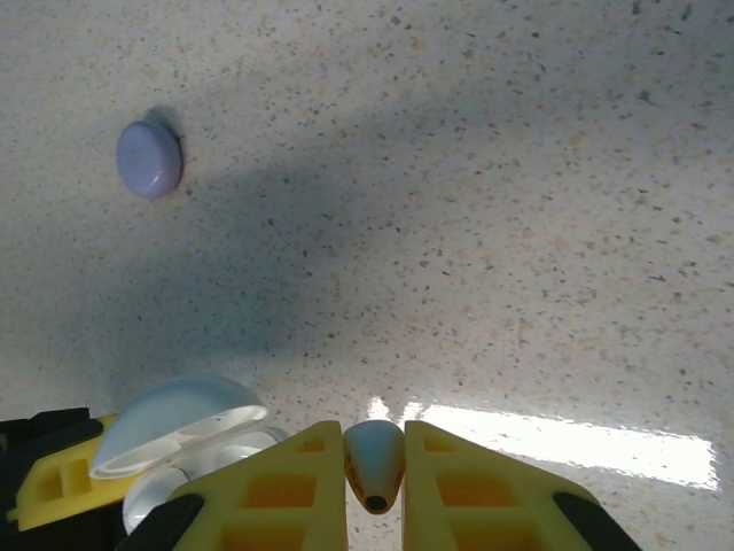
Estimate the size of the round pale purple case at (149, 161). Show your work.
Real size ≈ 4.7 cm
Edge pixels: (149, 122), (149, 198)
Size in pixels = 198 − 122 = 76 px
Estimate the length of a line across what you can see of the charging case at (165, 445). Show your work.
Real size ≈ 4.6 cm
Edge pixels: (111, 478), (252, 393)
Size in pixels = √((252 − 111)² + (478 − 393)²) = 165 px
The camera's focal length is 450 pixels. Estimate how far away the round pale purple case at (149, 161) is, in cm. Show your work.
Depth = focal length × real size ÷ size in pixels = 450 × 4.7 ÷ 76 = 27.8 cm
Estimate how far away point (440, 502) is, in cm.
6.1
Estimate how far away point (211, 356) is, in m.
0.308
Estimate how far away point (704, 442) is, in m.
0.172
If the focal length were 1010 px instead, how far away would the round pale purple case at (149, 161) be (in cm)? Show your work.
Depth = focal length × real size ÷ size in pixels = 1010 × 4.7 ÷ 76 = 62.5 cm
